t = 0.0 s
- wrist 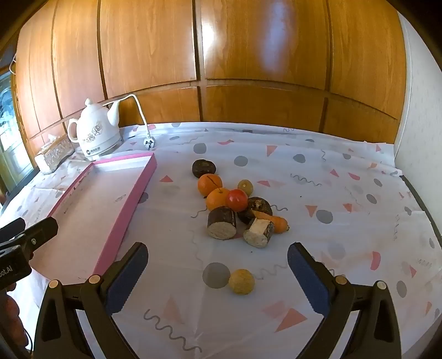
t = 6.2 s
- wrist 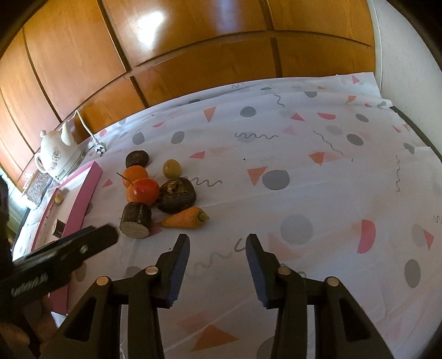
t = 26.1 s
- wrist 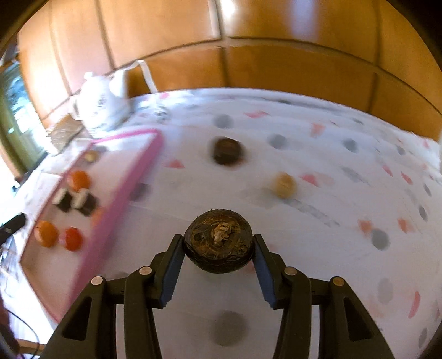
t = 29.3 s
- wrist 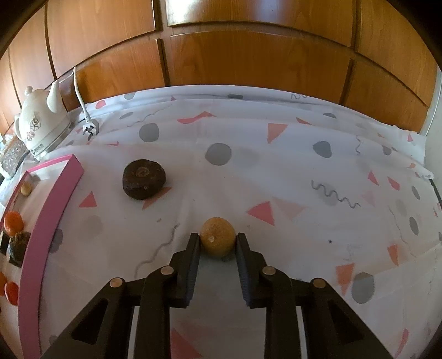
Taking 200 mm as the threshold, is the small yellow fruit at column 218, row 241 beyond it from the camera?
No.
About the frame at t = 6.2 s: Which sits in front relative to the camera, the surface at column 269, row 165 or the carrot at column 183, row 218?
The carrot at column 183, row 218.
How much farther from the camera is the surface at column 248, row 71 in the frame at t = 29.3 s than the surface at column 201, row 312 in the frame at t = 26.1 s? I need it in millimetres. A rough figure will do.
150 mm.
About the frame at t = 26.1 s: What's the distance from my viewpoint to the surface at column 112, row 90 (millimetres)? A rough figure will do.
320 mm.
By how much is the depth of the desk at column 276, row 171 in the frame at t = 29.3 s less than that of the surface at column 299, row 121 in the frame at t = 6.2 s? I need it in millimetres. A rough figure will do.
73 mm.
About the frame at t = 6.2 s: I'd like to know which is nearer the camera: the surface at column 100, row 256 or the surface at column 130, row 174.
The surface at column 100, row 256.
